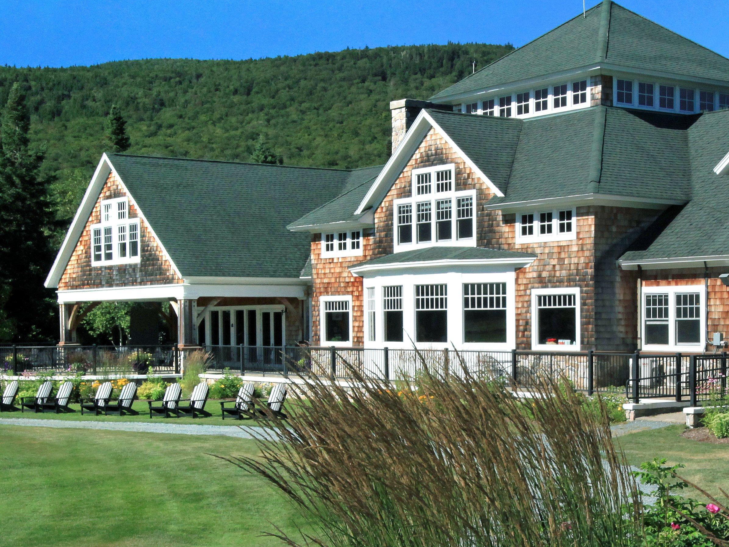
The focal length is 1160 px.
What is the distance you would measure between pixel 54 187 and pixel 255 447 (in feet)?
212

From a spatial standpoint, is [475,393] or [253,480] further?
[253,480]

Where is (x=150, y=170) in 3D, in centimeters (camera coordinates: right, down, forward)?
(-748, -358, 4261)

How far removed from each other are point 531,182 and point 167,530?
2111 centimetres

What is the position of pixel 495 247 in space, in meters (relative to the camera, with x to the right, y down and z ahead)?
(3.64, -0.72, 32.14)

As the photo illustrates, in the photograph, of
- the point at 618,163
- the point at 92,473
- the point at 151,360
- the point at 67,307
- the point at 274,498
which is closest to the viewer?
the point at 274,498

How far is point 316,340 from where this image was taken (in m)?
39.2

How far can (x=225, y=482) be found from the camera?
15.1 m

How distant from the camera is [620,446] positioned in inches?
247

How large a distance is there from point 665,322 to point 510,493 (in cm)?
2496

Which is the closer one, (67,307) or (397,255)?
(397,255)

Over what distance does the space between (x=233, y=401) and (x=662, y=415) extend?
31.3 feet

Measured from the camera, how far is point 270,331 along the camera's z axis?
42.1 metres

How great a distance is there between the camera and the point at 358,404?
485 cm

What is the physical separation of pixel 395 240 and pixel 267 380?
24.4 ft

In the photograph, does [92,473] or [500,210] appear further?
[500,210]

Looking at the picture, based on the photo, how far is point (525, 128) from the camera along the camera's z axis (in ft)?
113

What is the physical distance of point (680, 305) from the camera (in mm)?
27810

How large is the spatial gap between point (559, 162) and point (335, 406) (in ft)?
89.9

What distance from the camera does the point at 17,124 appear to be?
74666 millimetres

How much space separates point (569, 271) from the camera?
29488 millimetres

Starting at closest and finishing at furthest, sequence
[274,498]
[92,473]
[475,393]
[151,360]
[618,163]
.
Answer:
[475,393]
[274,498]
[92,473]
[618,163]
[151,360]

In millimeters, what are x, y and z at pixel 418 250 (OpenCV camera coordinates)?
(1598, -668, 33876)
